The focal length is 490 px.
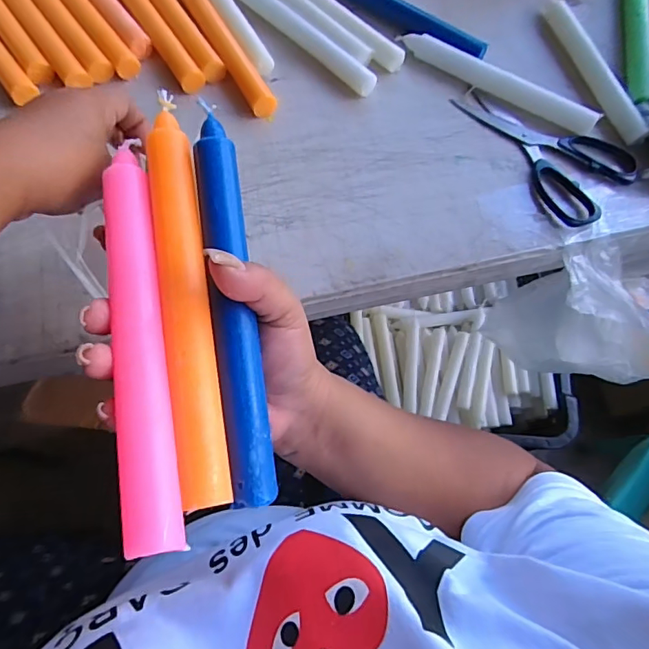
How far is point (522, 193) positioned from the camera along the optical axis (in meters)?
0.447

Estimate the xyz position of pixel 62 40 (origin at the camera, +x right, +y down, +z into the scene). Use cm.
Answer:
(-24.8, -26.9, 45.9)

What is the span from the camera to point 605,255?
1.487ft

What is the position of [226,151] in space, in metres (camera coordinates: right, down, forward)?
(-0.053, -0.093, 0.261)

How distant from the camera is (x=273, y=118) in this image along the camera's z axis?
46.7 centimetres

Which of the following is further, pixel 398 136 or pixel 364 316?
pixel 364 316

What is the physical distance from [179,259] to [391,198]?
0.247m

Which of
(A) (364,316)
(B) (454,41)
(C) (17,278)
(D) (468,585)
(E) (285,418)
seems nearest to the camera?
(D) (468,585)

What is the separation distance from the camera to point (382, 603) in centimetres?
20.6

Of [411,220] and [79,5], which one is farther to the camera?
[79,5]

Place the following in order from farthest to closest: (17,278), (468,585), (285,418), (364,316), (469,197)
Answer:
(364,316) > (469,197) > (17,278) > (285,418) > (468,585)

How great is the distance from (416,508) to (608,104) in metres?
0.432

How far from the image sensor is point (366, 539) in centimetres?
24.2

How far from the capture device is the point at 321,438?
0.282 meters

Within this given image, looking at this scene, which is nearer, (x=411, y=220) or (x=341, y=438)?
(x=341, y=438)

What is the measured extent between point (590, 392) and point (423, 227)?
864mm

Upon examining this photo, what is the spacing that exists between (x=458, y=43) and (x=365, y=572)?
1.608 ft

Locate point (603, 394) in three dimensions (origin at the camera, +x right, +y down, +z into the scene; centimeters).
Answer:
(60.8, 15.1, 105.2)

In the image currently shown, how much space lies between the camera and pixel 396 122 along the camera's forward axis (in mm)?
468

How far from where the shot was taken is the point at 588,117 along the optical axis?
1.493 ft

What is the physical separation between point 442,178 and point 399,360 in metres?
0.509

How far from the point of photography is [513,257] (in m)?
0.434

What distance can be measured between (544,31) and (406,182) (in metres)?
0.267
